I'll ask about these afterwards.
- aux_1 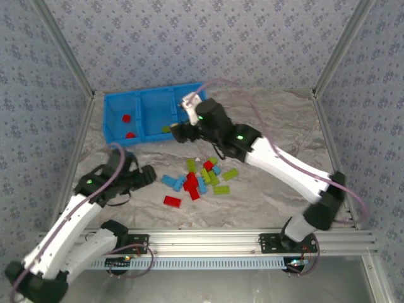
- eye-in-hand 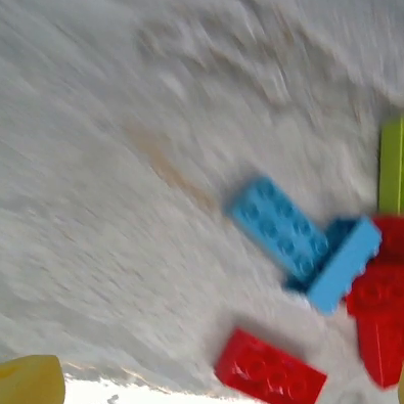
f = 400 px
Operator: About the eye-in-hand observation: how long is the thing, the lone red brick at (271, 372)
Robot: It comes to about 6.7 cm.
